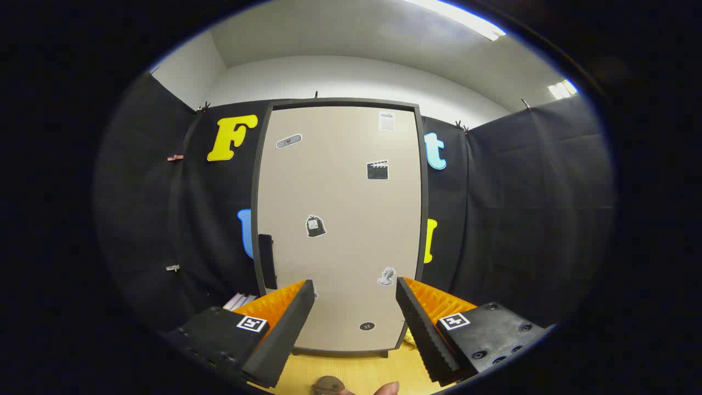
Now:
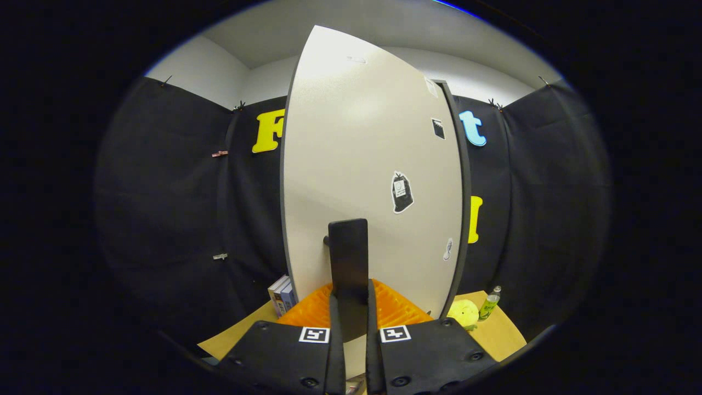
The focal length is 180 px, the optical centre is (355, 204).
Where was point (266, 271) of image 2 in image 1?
[217, 284]
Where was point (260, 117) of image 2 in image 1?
[220, 122]
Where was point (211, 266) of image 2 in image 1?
[165, 277]
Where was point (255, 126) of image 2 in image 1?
[214, 131]
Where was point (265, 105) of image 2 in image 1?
[229, 109]
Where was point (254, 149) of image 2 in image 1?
[210, 157]
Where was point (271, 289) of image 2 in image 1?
[223, 306]
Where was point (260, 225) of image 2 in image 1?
[210, 238]
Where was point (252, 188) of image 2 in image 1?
[204, 199]
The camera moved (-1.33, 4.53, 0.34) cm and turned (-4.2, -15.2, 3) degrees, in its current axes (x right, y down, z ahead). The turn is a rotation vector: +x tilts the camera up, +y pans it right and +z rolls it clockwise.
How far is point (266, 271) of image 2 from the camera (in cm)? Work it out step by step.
In image 1: (217, 284)
Lens distortion: too large to triangulate
Estimated depth ≈ 89.3 cm
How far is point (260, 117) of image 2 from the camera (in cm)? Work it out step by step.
In image 1: (220, 122)
Lens distortion: too large to triangulate
Estimated depth ≈ 86.6 cm
